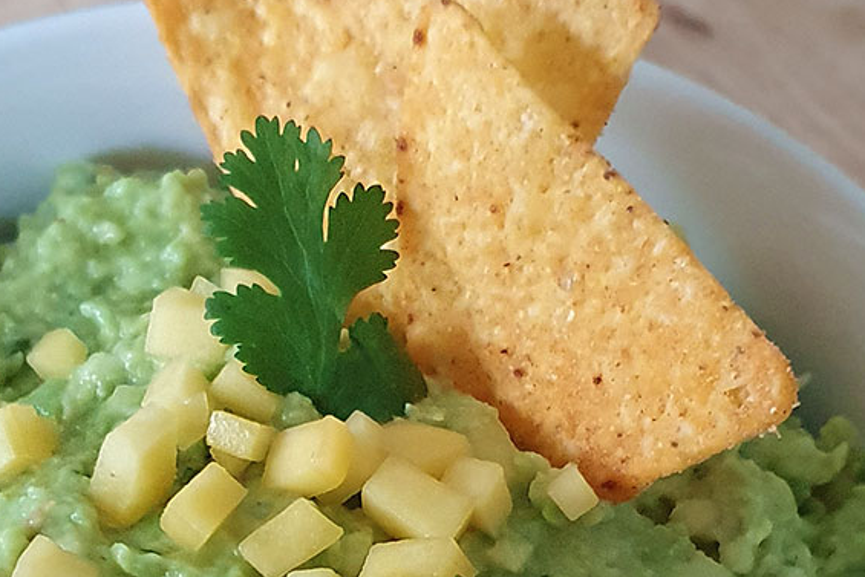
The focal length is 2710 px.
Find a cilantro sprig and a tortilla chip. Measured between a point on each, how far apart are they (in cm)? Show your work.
Cilantro sprig: pixel (308, 273), depth ≈ 30.0 cm
Tortilla chip: pixel (374, 42), depth ≈ 30.8 cm
Gap across the image ≈ 2.8 cm
Depth gap = 30.8 - 30.0 = 0.8 cm
Straight-line distance = sqrt(gap across the image^2 + depth gap^2) = sqrt(2.8^2 + 0.8^2) = 2.9 cm
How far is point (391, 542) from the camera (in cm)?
28.7
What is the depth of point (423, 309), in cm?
31.1
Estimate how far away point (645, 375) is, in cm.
29.0
